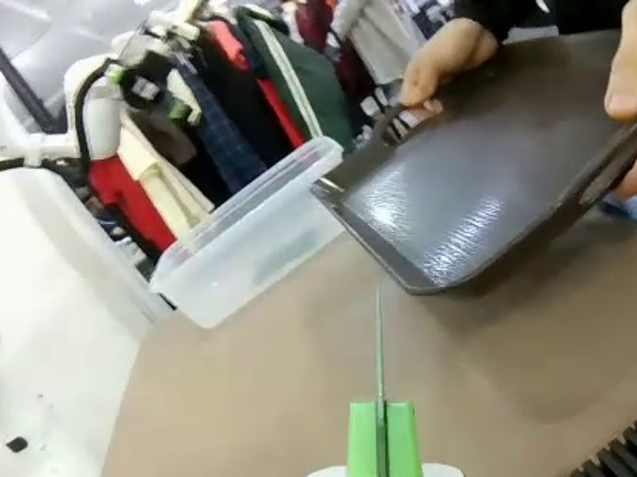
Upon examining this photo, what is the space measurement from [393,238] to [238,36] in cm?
160.6

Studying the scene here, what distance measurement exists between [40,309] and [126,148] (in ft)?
2.148

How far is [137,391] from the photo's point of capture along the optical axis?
758 millimetres

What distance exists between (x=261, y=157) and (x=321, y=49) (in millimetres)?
1736

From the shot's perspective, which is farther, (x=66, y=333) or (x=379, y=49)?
(x=379, y=49)

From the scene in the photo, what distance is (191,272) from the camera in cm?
72.2

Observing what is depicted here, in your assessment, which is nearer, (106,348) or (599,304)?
(599,304)

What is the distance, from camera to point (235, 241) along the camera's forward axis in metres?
0.719

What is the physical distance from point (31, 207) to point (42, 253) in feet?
0.581

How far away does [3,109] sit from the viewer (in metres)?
0.835

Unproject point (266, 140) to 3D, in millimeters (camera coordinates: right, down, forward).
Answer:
(-183, -340, 1896)

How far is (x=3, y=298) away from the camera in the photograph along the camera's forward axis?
177.6cm

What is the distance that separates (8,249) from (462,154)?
181.7 centimetres

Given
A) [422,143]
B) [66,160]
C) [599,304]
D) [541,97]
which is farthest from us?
[66,160]

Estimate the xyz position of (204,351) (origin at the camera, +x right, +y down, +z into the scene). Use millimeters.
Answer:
(-154, 149, 720)

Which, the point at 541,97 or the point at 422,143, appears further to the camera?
the point at 422,143

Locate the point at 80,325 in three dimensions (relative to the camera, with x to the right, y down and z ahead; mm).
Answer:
(-877, 304, 1889)

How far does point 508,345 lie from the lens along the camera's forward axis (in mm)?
357

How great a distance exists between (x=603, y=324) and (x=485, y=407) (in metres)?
0.092

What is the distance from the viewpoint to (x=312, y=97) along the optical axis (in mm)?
1831

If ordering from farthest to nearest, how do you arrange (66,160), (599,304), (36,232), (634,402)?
(36,232) → (66,160) → (599,304) → (634,402)

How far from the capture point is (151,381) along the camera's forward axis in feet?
2.467

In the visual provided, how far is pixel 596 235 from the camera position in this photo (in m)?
0.391
